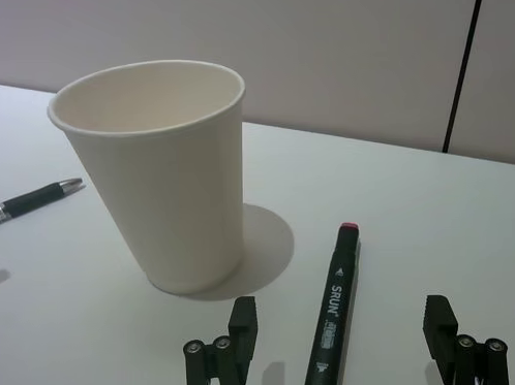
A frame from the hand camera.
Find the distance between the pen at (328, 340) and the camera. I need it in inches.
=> 7.9 inches or so.
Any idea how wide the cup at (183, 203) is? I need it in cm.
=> The cup at (183, 203): about 7.9 centimeters.
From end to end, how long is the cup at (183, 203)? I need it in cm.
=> 12.5 centimeters or so.
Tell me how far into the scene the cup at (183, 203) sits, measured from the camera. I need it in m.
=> About 0.196 meters from the camera.
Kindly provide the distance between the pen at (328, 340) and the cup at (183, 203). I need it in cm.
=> approx 9.7 centimeters
